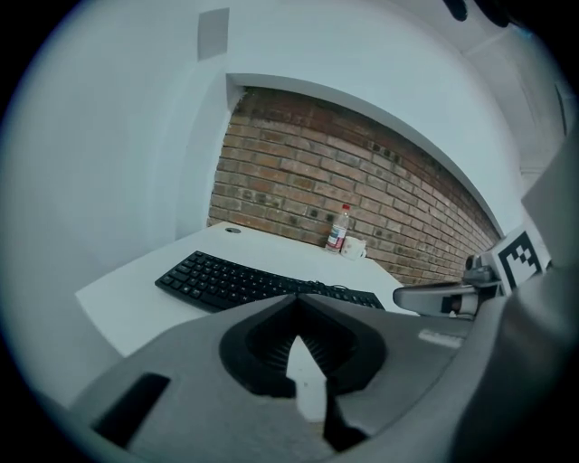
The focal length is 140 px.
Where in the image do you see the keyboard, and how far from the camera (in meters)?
[244, 280], 0.234 meters

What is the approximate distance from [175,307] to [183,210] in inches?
17.22

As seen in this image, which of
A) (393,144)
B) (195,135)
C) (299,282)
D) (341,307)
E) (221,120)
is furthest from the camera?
(393,144)

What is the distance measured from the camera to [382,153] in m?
0.553

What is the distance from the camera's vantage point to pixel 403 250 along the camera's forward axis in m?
0.664

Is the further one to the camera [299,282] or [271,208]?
[271,208]

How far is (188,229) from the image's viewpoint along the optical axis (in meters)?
0.509

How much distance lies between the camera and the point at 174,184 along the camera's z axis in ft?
1.252

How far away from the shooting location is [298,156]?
563 millimetres

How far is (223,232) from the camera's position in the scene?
1.591ft

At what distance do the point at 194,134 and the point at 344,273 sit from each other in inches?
28.70

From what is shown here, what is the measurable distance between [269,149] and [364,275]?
2.121 ft

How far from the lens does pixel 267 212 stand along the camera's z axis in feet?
2.013

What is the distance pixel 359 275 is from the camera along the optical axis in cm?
44.3

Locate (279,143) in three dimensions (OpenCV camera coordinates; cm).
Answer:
(-5.7, -39.0, 54.8)

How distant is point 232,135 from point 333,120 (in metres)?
0.473

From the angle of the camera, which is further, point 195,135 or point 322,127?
point 322,127

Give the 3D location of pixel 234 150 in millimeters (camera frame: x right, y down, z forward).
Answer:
(-263, -369, 550)
